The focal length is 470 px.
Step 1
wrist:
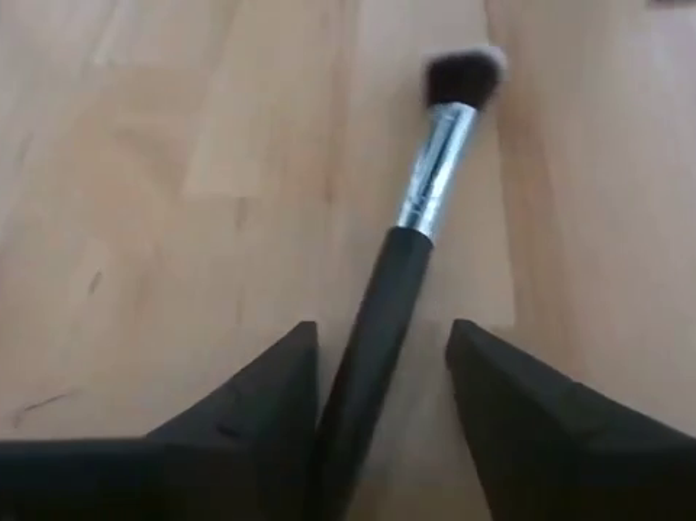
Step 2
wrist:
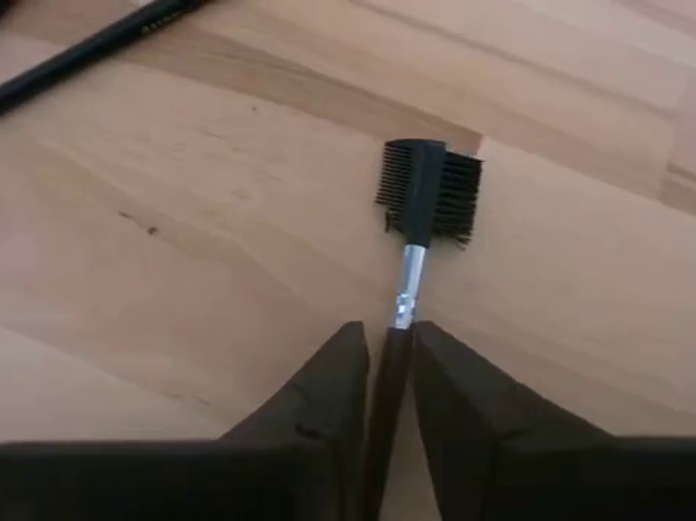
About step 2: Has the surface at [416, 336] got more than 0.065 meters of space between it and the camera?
Yes

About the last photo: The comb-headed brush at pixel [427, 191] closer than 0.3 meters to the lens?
Yes

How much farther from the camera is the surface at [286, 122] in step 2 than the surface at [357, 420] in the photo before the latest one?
0.039 meters

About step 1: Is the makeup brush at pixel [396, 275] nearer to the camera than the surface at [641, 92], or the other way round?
The makeup brush at pixel [396, 275]

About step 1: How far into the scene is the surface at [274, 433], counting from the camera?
Around 0.063 meters

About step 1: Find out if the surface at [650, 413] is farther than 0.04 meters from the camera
Yes

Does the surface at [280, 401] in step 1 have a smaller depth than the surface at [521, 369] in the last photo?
Yes

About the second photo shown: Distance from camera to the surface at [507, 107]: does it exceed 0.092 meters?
Yes

